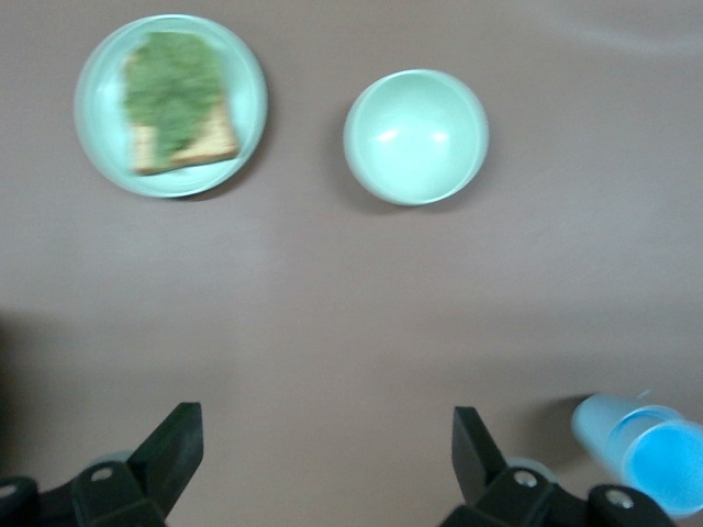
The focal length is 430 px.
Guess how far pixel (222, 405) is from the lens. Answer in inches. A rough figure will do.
It's about 19 in away.

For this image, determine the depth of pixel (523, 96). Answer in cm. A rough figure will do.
48 cm, roughly.

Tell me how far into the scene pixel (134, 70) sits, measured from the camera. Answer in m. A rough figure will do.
Depth: 0.46 m.

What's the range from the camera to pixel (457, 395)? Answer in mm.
The depth is 475 mm.

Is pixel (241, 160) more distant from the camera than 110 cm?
no

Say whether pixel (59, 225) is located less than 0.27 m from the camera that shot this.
no

